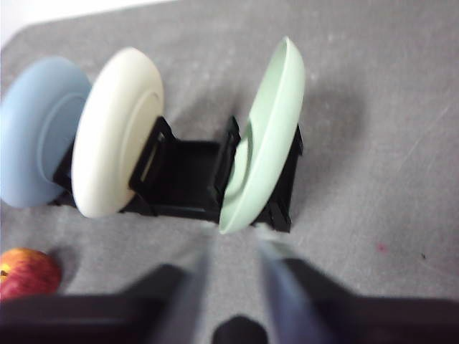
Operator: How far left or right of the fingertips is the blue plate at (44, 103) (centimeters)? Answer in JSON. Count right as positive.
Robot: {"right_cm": -22.0}
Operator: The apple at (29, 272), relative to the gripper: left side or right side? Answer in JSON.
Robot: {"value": "left"}
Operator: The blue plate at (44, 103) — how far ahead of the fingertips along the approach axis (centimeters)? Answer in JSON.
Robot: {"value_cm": 26.3}
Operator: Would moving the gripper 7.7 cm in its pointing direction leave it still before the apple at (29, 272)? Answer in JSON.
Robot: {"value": true}
